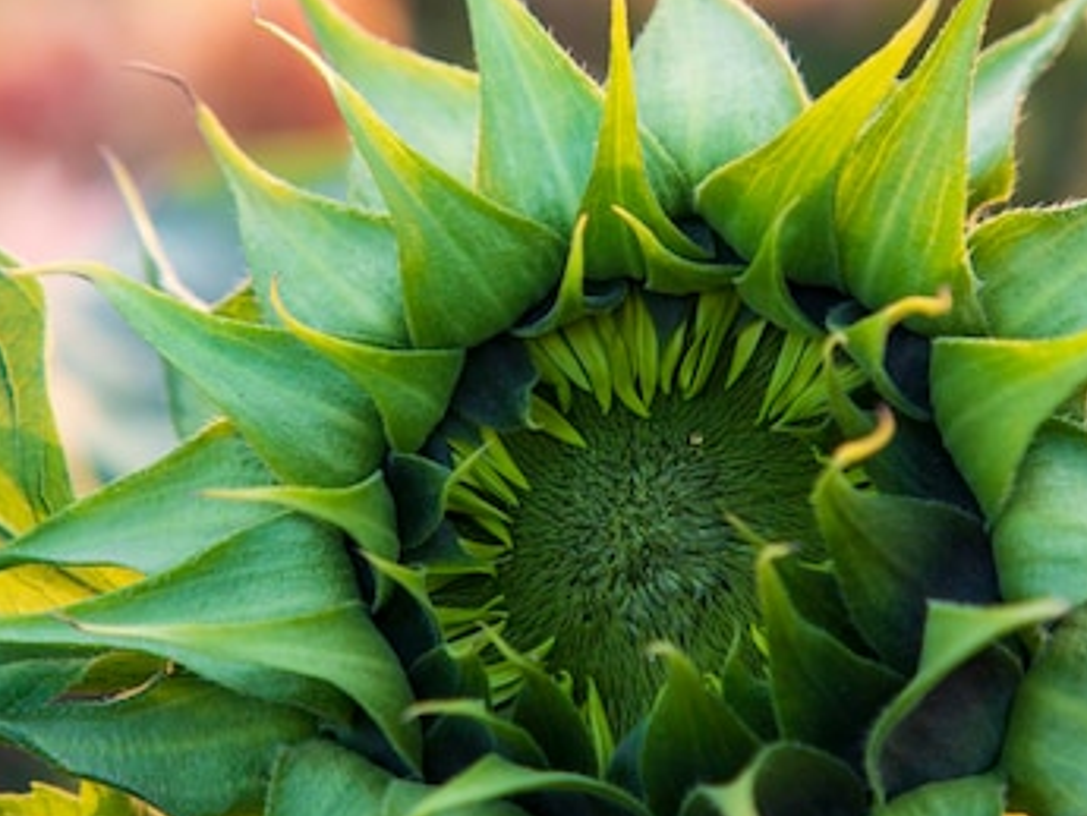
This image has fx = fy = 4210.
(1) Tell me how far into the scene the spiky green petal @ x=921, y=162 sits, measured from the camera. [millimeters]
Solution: 403 millimeters
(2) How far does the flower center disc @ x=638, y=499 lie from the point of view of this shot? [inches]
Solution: 16.4 inches
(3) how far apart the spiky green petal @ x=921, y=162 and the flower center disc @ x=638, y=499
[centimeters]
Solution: 4.4 centimeters
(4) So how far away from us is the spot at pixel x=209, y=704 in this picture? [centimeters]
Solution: 41.3 centimeters
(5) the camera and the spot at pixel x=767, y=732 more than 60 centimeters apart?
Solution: no
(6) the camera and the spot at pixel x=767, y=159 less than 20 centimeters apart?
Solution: no
